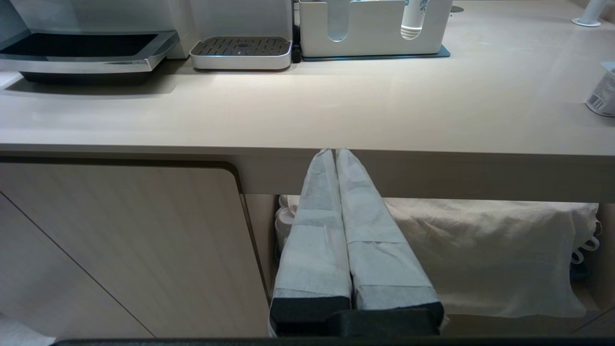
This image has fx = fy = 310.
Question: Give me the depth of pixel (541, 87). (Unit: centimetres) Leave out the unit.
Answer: 53.4

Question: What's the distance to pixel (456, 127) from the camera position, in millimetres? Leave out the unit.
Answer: 453

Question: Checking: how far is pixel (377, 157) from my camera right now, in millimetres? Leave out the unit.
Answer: 428

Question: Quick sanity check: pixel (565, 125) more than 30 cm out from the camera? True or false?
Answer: True

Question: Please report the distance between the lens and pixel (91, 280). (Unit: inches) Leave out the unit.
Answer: 29.5

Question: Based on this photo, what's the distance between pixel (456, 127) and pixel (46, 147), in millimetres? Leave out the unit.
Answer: 596

